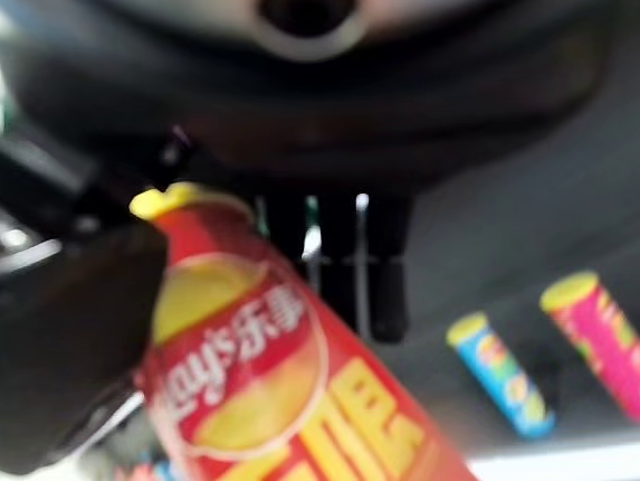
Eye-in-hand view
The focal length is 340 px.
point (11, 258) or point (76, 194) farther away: point (76, 194)
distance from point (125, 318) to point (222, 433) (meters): 0.032
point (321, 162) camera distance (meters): 0.068
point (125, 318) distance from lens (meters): 0.061
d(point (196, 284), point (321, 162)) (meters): 0.044
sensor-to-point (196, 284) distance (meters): 0.084
